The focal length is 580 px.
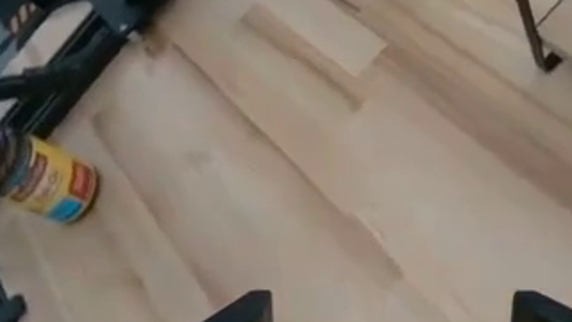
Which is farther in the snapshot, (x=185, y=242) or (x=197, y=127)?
(x=197, y=127)

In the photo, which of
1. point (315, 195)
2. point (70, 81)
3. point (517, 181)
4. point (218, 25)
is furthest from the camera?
point (70, 81)

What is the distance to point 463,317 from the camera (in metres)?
0.39

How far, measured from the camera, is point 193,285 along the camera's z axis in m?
0.53

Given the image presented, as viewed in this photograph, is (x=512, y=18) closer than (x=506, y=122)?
No

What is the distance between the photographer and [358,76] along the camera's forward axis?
52.4 cm

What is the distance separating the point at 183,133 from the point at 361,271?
0.27 meters

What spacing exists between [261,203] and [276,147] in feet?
0.18

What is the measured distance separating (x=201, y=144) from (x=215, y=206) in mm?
77

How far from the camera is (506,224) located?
1.299ft

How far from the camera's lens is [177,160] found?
0.61 m

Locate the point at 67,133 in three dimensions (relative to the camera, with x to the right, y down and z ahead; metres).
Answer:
(-0.262, -0.032, 0.730)

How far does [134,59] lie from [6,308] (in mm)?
315

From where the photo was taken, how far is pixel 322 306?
1.470ft

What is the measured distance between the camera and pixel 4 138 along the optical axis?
0.58 metres

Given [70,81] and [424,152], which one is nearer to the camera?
[424,152]

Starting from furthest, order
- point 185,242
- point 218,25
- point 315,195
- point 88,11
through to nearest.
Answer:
point 88,11, point 218,25, point 185,242, point 315,195

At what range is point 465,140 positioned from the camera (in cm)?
44.0

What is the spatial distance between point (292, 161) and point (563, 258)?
0.25 metres

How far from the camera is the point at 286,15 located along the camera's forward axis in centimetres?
60.5

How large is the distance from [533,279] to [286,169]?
23.7 cm

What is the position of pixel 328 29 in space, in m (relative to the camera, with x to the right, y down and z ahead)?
(0.042, -0.125, 0.566)

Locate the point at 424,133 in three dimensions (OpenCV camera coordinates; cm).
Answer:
(11.3, -2.2, 46.3)
